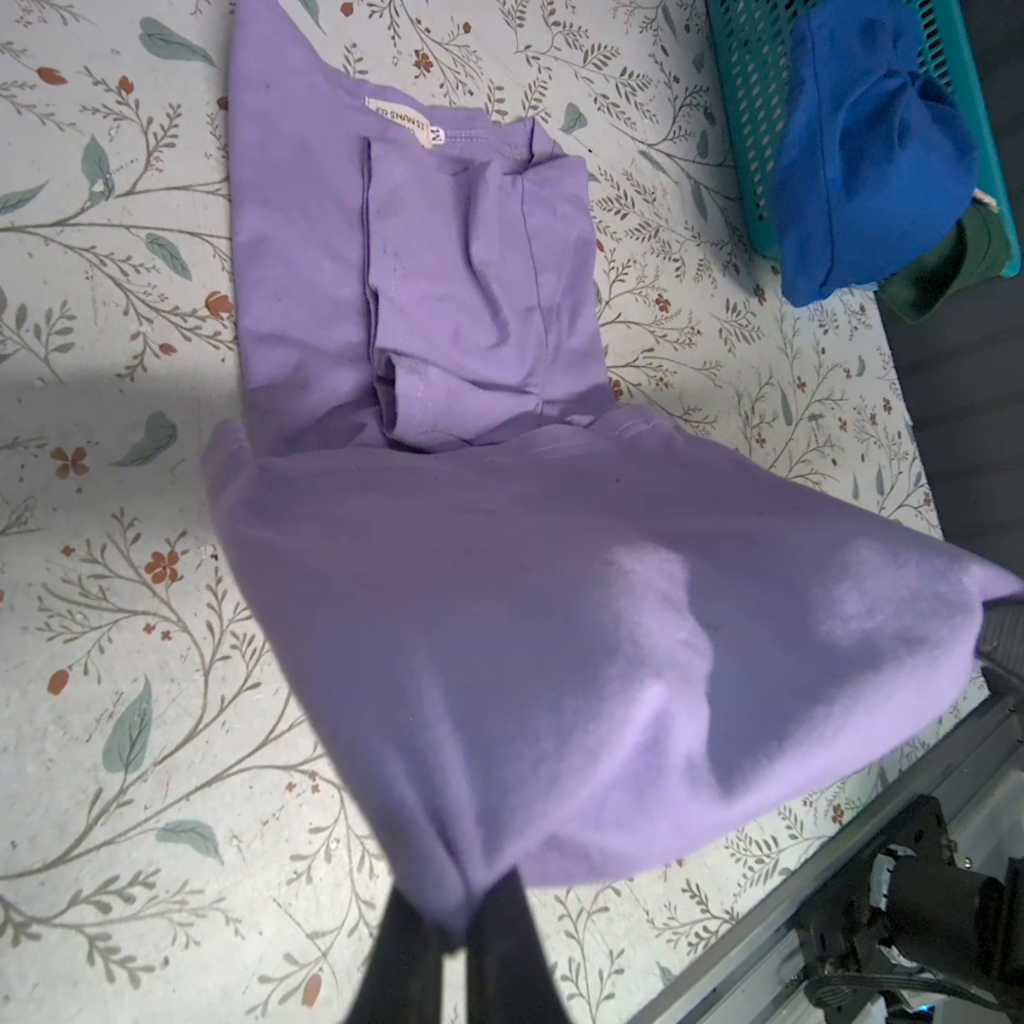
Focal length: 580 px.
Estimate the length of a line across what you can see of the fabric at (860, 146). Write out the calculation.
Actual size: about 13.6 cm
Opposite edges: (776, 160), (969, 129)
Size in pixels = sqrt((969 - 776)^2 + (160 - 129)^2) = 195 px
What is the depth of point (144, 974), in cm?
20.2
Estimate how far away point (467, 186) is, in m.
0.33
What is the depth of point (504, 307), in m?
0.32
